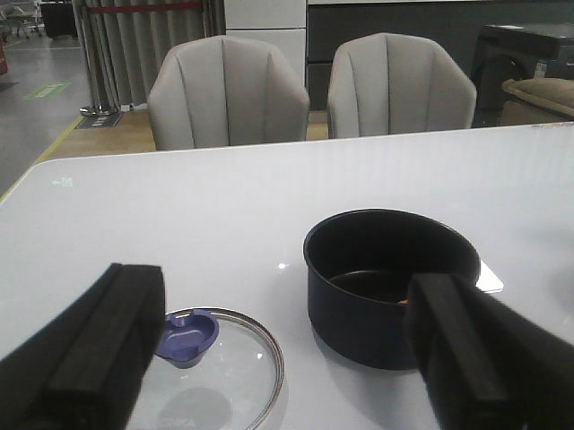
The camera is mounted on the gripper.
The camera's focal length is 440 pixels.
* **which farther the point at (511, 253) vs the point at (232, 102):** The point at (232, 102).
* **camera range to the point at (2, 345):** 0.448 metres.
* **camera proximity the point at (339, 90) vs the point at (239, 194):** The point at (239, 194).
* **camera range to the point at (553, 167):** 0.838 metres.
